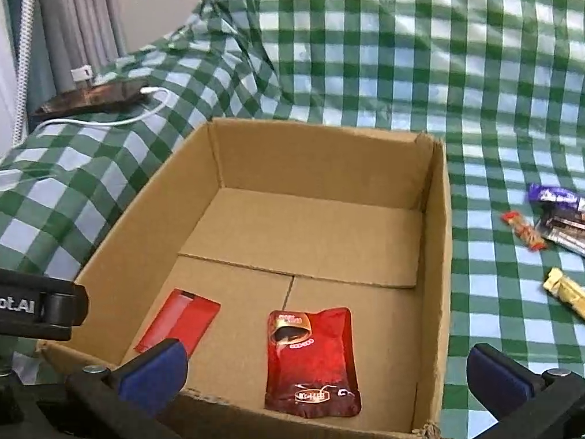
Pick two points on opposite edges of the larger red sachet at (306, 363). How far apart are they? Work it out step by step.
True size ~ 7.5 cm
Edges: (267, 365), (354, 362)
Size in pixels = sqrt((354 - 267)**2 + (365 - 362)**2) = 87 px
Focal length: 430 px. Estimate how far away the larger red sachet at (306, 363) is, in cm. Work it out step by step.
Depth = focal length * true size / size in pixels = 430 * 7.5 / 87 = 37.1 cm
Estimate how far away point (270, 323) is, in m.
0.396
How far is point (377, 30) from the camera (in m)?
0.668
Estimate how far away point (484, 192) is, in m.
0.588
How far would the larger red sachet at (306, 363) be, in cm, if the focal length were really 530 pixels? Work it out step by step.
Depth = focal length * true size / size in pixels = 530 * 7.5 / 87 = 45.7 cm
